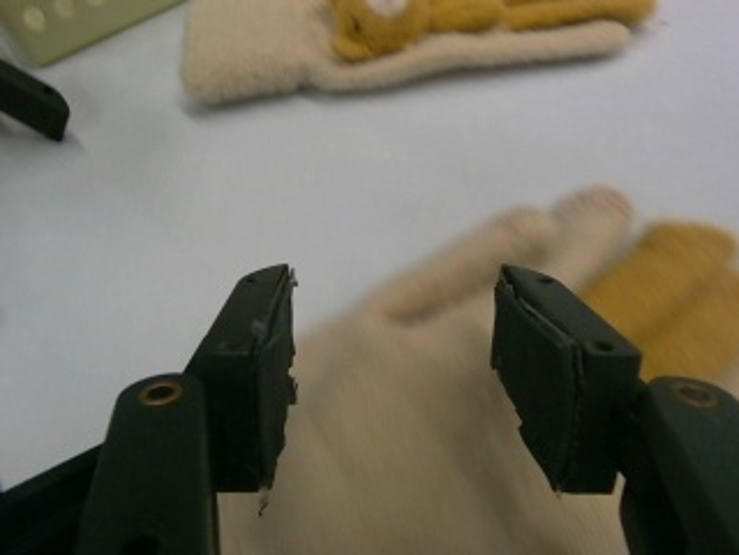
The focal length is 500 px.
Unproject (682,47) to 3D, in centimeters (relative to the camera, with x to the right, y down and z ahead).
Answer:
(13.1, -9.6, 21.2)

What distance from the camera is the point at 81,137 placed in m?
0.213

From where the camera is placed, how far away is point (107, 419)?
0.145 metres

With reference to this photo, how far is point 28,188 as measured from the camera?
0.199 m

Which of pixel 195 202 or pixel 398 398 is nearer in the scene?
pixel 398 398

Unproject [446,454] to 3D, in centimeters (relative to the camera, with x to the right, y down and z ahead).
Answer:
(1.7, 3.8, 10.9)

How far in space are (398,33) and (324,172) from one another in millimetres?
66

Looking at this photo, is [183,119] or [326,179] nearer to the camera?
[326,179]

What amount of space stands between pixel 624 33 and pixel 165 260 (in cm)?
20.2

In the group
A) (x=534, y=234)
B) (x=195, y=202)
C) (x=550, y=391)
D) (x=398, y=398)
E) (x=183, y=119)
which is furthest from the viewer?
(x=183, y=119)

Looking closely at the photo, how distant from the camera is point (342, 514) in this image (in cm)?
10.2

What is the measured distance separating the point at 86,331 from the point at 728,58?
0.264m

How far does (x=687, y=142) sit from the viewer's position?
7.24 inches

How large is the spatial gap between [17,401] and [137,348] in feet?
0.127

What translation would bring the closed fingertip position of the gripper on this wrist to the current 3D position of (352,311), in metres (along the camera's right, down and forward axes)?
(-0.010, 0.004, 0.043)

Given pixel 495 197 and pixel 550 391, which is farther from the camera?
pixel 495 197

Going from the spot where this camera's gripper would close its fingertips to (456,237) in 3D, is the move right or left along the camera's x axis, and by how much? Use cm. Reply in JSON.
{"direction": "right", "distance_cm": 2.4}

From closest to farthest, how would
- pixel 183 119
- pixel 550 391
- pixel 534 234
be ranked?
pixel 550 391 → pixel 534 234 → pixel 183 119

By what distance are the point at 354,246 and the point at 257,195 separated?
45 millimetres

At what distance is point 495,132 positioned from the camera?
0.193 metres

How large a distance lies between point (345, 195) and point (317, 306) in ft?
0.152

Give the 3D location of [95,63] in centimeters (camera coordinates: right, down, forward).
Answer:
(-13.6, -10.6, 24.3)

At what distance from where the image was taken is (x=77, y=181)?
0.199 metres

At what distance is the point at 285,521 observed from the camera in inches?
4.11

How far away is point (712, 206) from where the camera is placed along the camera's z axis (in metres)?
0.168

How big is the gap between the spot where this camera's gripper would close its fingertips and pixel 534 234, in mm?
70

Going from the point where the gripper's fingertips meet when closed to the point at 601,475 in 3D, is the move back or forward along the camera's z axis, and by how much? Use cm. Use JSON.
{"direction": "back", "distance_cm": 3.9}
